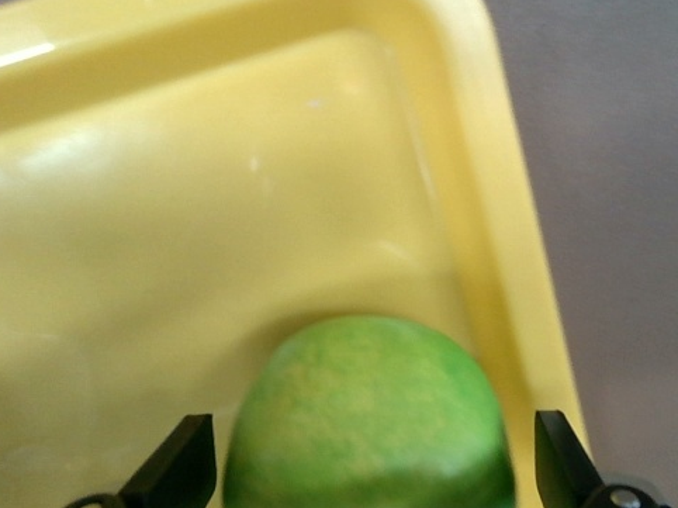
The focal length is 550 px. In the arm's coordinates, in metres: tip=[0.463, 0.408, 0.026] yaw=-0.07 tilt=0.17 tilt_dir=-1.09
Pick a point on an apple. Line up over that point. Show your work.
Apple: at (369, 438)
Going straight down, the gripper lands at: (375, 422)
Offset right in the image ≈ -0.003 m
Offset up in the image ≈ 0.022 m (measured parallel to the ground, though from here the point appears below the landing spot)
Image right, in the arm's axes = (cos(yaw), sin(yaw)) = (cos(-0.07), sin(-0.07)) = (0.998, -0.070)
Image up, in the arm's axes = (-sin(yaw), cos(yaw)) = (0.070, 0.998)
Move = offset right × image right + offset up × image up = -0.003 × (0.998, -0.070) + 0.022 × (0.070, 0.998) = (-0.001, 0.022) m
Target = tip + move = (0.463, 0.408) + (-0.001, 0.022) = (0.462, 0.430) m
Length of the move = √((-0.001)² + 0.022²) = 0.022 m
Lined up before moving (within 0.02 m)? 0.022 ≥ 0.02, so no
